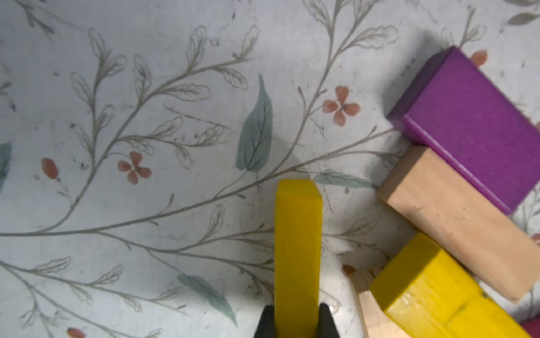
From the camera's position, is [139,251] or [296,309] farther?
[139,251]

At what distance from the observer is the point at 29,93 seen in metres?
0.10

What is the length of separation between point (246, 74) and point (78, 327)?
13.0 cm

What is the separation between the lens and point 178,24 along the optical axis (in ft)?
0.31

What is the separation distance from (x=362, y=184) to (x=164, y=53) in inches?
3.59

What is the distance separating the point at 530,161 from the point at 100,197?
169mm

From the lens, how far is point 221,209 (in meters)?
0.10

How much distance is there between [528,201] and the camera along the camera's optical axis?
9.5cm

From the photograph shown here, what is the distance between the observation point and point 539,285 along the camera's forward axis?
3.90 inches

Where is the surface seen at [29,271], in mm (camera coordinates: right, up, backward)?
(-103, -42, -110)

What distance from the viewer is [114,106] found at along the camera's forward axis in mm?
99

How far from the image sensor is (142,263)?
0.11 m

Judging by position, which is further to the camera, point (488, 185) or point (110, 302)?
point (110, 302)

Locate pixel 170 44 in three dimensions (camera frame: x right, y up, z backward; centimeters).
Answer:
(-3.6, 4.3, -9.4)

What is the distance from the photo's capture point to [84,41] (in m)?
0.10

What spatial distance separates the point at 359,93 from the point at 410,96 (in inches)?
0.73

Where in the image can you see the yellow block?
[298,236]
